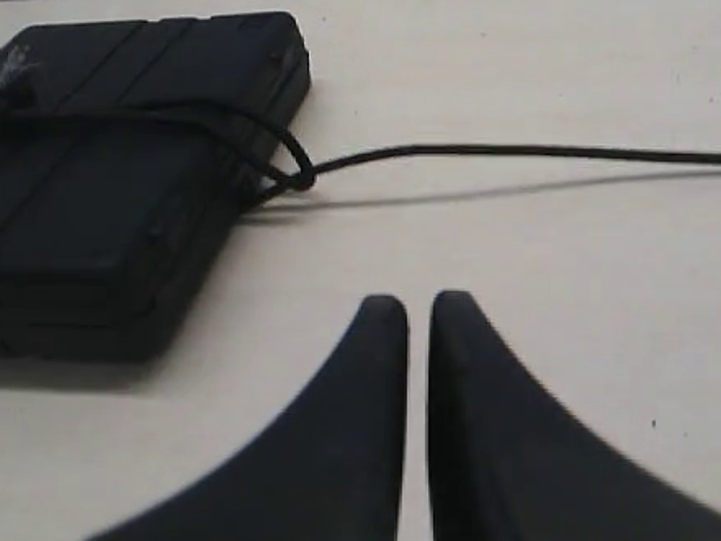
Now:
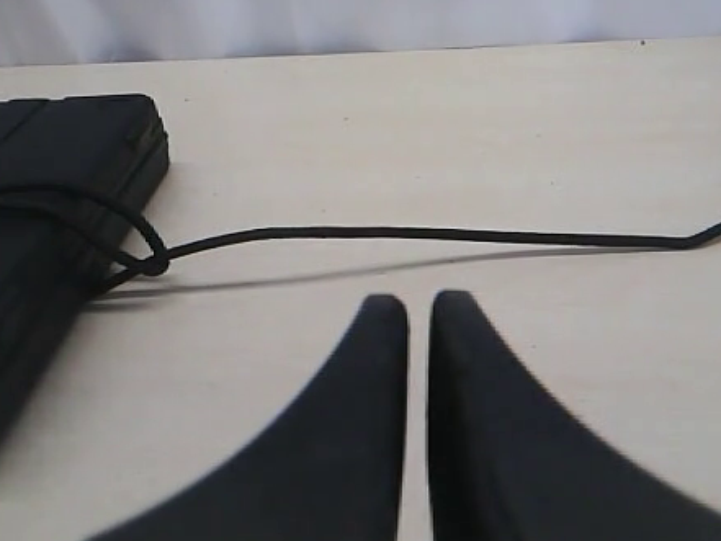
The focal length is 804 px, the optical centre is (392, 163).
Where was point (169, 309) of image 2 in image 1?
[317, 225]
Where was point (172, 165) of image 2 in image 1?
[314, 83]
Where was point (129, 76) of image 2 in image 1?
out of view
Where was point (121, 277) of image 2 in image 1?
[272, 191]
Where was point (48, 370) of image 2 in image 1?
[208, 277]
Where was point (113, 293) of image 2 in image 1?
[265, 207]
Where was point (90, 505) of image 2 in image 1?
[253, 404]
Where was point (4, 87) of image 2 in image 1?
[153, 8]
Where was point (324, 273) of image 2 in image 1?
[468, 192]
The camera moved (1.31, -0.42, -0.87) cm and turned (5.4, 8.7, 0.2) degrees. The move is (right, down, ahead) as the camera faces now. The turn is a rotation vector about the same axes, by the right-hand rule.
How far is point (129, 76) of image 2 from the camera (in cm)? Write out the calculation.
Match in image 1: out of view, so can't triangulate
Depth ≈ 73.1 cm
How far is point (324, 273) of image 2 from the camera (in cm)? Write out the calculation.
Match in image 1: (468, 192)
Lens distortion: small
Corrected for the turn = (468, 192) rotated by (-5.4, -8.7, -0.2) degrees = (346, 268)
Parallax in x = 346 − 324 = 22 px
Pixels from centre = 346 − 392 = -46 px
Depth = (focal length × move right − pixels from centre × move ahead) ÷ parallax = (804 × 1.31 − (-46) × (-0.87)) ÷ 22 = (1053.24 − 40.02) ÷ 22 = 1013.22 ÷ 22 = 46.1 cm
